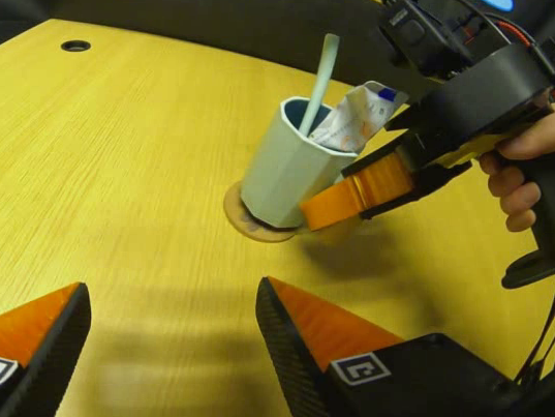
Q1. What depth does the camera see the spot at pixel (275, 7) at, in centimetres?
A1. 51.6 cm

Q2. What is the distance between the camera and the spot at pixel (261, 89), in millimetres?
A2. 505 mm

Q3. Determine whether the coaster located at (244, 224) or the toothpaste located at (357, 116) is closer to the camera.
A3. the toothpaste

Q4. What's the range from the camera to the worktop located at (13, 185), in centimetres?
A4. 22.0 cm

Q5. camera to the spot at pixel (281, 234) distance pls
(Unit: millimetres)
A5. 306 mm

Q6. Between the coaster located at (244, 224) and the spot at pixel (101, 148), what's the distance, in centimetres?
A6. 16.7 cm

